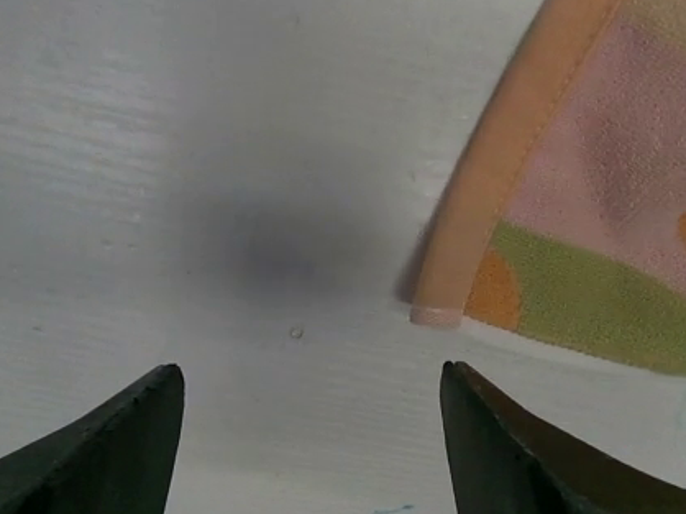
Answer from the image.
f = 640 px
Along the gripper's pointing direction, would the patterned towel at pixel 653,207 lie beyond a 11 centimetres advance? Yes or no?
No.
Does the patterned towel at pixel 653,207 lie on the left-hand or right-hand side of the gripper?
right
